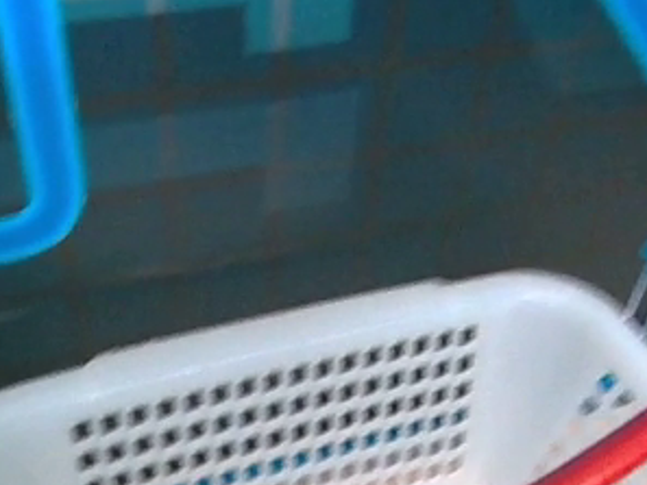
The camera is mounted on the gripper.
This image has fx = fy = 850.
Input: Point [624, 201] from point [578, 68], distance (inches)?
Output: around 3.2 in
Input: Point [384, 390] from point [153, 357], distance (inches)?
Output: around 3.8 in
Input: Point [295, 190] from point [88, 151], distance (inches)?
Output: around 3.0 in
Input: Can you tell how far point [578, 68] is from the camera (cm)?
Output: around 31.8 cm
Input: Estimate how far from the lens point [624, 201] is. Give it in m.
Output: around 0.376 m
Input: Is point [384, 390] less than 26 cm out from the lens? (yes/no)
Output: no
